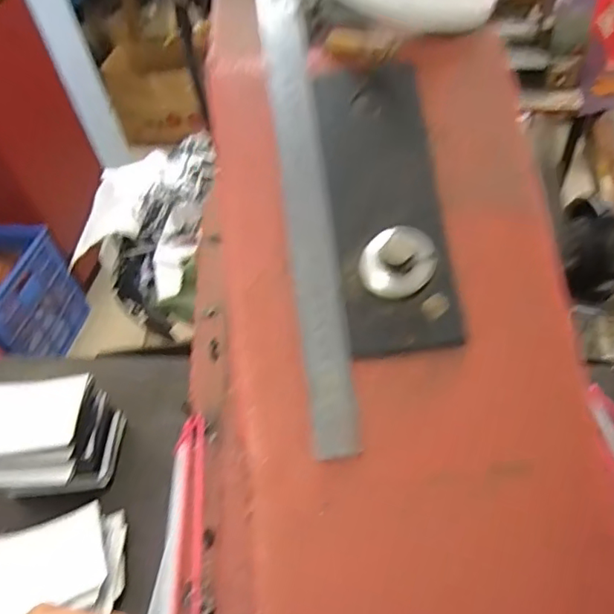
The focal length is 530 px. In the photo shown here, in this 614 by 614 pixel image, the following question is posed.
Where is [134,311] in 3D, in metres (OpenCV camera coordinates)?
(-0.429, 0.023, 1.364)

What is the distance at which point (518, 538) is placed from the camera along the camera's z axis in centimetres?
27.1

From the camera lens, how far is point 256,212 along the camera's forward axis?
350 millimetres

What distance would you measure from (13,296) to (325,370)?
6.124 feet

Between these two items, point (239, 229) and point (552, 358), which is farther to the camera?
point (239, 229)

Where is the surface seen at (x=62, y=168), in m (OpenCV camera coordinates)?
(-0.893, -0.488, 2.102)

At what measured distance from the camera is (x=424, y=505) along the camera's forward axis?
28.3 centimetres

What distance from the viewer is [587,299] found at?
383mm

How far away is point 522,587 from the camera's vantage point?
26.3cm

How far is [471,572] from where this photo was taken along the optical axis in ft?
0.889

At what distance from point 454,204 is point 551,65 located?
144.3cm

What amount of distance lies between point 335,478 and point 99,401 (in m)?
0.370

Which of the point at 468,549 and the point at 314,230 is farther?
the point at 314,230

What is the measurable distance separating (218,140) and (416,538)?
0.283 metres

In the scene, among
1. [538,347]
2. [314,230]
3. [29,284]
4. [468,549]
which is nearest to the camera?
[468,549]

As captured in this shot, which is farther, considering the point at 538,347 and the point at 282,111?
the point at 282,111

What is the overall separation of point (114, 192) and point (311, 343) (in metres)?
1.051

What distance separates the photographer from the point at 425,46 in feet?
1.336

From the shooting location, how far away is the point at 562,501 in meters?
0.272

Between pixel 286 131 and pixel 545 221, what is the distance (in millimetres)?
174

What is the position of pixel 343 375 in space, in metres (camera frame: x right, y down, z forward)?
(0.022, 0.041, 0.304)

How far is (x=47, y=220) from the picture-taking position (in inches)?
84.83

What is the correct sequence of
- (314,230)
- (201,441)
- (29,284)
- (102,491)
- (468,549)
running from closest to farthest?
1. (468,549)
2. (314,230)
3. (201,441)
4. (102,491)
5. (29,284)
